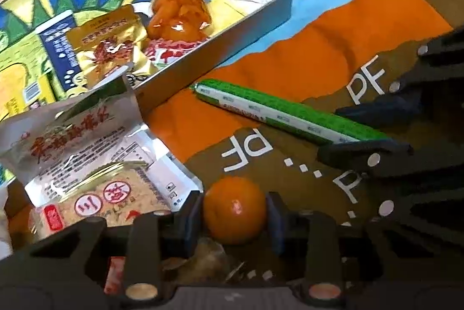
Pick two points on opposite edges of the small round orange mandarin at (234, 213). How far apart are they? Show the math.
True size ~ 3.2 cm
Edge pixels: (232, 176), (237, 244)
Size in the image = sqrt((237 - 232)**2 + (244 - 176)**2) = 68 px
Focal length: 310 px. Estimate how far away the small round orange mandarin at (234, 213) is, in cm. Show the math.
Distance = focal length * true size / size in the image = 310 * 3.2 / 68 = 14.6 cm
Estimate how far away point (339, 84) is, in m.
0.20
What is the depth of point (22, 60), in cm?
26.9
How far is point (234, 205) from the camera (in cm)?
13.8
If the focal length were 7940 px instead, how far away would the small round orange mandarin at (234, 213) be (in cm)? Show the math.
Distance = focal length * true size / size in the image = 7940 * 3.2 / 68 = 373.6 cm
